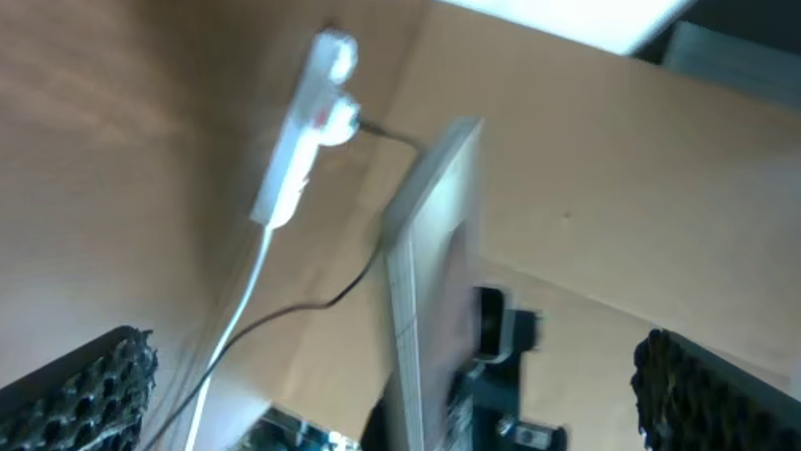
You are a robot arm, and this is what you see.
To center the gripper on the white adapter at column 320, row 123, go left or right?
Left.

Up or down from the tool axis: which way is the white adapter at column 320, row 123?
Down.

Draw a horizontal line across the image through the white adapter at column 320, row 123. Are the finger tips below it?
Yes.

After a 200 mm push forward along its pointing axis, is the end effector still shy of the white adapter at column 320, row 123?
Yes.

